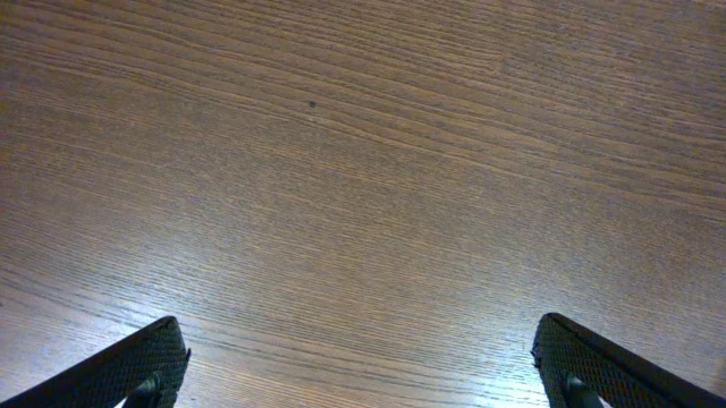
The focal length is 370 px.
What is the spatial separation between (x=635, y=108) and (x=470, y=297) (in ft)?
0.468

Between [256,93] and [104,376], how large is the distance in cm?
18.0

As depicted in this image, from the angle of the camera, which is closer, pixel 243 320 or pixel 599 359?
pixel 599 359

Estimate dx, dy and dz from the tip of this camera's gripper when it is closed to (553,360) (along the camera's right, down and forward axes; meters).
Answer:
(0.046, 0.004, -0.008)

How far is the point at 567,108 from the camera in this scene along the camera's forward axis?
20.4 centimetres

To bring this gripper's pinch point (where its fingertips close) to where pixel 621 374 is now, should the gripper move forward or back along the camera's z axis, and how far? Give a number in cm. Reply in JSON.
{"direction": "back", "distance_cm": 3.0}

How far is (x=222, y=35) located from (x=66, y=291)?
210mm

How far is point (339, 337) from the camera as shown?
0.806 feet

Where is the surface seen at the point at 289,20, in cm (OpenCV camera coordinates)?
(-4.2, -10.5, 20.8)

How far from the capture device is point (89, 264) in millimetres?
251

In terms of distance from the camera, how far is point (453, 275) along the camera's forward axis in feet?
0.755

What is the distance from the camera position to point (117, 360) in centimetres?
7.0

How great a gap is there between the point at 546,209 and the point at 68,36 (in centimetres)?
30.5

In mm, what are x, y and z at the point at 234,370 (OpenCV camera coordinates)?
(-92, 117, 259)

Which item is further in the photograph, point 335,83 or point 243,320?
point 243,320

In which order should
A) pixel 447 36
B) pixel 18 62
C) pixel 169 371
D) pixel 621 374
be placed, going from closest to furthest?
pixel 621 374 < pixel 169 371 < pixel 447 36 < pixel 18 62

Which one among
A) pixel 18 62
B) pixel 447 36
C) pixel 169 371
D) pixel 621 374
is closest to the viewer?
pixel 621 374

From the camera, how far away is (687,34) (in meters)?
0.192

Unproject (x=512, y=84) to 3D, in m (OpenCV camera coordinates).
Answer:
(0.083, -0.067, 0.204)

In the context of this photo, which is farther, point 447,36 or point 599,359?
point 447,36

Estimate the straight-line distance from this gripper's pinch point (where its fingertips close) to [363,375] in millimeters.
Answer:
176

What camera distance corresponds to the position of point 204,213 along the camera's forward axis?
236mm

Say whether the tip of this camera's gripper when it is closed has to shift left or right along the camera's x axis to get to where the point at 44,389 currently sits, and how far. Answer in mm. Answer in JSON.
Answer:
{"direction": "left", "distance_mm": 52}

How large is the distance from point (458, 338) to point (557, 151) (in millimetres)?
130

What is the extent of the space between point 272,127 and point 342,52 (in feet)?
0.195

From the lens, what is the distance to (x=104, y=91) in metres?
0.225

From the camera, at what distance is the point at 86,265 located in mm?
252
